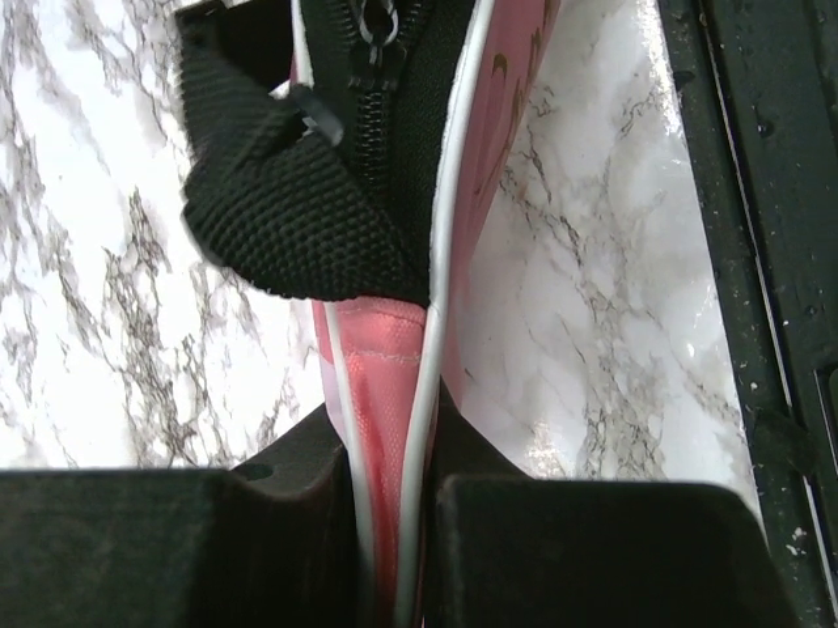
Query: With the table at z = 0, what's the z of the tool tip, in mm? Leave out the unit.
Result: 170
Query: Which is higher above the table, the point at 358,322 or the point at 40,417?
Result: point at 358,322
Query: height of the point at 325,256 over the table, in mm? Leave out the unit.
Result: 246
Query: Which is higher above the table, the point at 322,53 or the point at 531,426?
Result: point at 322,53
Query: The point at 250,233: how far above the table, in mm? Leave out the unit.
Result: 251
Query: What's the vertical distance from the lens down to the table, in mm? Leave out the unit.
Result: 309
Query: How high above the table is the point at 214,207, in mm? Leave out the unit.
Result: 252
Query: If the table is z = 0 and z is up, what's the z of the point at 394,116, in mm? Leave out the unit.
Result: 233
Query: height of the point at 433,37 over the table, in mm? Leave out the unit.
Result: 228
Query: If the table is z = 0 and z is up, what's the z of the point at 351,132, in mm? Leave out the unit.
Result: 237
